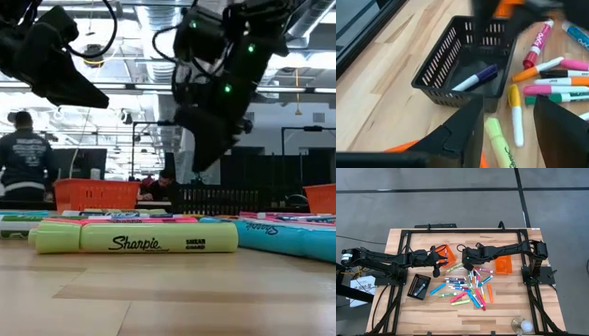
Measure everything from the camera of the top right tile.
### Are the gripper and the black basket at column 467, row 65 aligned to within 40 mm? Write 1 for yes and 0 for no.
0

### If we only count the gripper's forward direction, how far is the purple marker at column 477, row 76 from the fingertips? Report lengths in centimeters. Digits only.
20.4

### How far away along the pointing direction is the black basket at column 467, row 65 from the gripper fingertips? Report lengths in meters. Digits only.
0.243

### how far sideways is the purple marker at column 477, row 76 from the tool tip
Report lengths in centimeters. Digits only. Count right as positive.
-2.7

